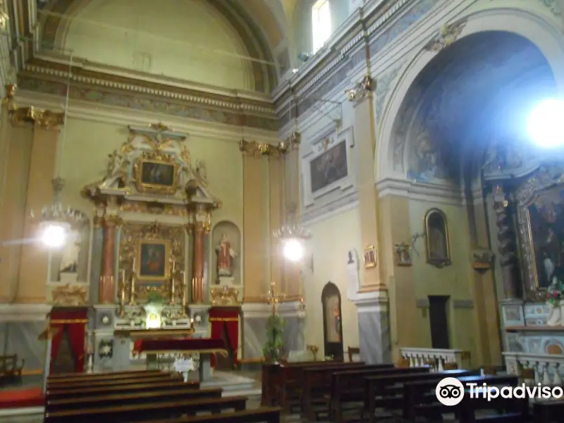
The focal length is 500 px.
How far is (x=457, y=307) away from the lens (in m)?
9.99

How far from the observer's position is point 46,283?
1099 centimetres

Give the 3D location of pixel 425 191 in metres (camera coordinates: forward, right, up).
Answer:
(10.12, 2.91, 0.41)

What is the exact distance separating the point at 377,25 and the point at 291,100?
3.85 metres

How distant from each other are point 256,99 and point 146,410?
36.5 ft

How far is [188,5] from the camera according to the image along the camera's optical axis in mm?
14084

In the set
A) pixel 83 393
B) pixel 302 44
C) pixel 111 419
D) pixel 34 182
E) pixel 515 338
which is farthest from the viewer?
pixel 302 44

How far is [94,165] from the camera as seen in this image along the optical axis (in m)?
12.1

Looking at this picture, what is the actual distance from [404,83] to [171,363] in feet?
23.3

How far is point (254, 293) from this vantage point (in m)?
13.0

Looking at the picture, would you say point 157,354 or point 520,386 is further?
point 157,354

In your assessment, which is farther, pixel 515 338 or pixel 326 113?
pixel 326 113

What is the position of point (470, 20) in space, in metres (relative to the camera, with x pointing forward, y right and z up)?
(8.09, 3.05, 3.09)

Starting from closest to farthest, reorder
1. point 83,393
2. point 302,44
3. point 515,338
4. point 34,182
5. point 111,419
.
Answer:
point 111,419 → point 83,393 → point 515,338 → point 34,182 → point 302,44

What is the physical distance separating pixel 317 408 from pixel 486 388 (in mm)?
2687

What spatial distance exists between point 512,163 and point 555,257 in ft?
6.74

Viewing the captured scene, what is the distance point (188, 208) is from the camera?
42.2 feet

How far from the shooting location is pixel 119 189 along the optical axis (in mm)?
11798

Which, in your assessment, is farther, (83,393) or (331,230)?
(331,230)

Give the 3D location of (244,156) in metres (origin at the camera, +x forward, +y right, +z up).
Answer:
(13.79, -1.03, 1.51)

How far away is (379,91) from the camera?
10067 mm

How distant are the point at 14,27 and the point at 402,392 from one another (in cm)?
961

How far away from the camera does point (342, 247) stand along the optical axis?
36.3ft
